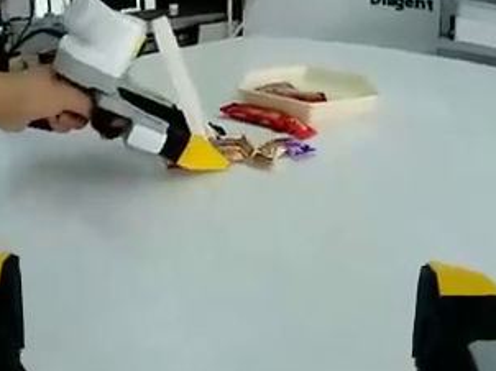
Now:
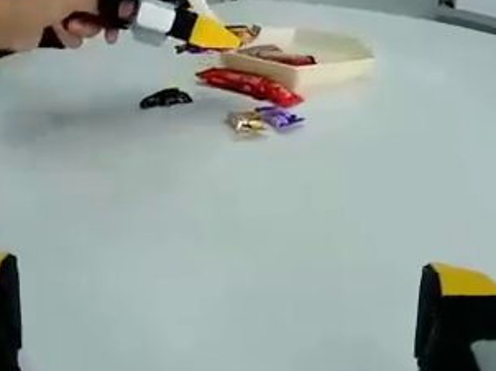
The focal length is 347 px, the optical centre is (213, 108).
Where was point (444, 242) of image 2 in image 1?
[440, 247]
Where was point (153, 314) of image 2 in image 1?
[209, 307]
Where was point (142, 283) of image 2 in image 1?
[196, 283]
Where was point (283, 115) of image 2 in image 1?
[297, 145]
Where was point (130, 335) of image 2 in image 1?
[191, 325]
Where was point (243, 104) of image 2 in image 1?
[262, 136]
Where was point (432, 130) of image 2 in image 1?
[431, 158]
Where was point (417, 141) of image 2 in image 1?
[417, 168]
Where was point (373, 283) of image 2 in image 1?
[384, 279]
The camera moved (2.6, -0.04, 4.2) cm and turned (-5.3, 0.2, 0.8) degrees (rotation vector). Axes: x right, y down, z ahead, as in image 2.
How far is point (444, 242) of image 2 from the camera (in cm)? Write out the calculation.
In image 1: (440, 247)
Lens distortion: too large to triangulate
Depth by eye ≈ 16.0 cm
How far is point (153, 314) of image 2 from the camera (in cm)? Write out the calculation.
In image 1: (209, 307)
Lens distortion: too large to triangulate
Depth by eye ≈ 13.8 cm
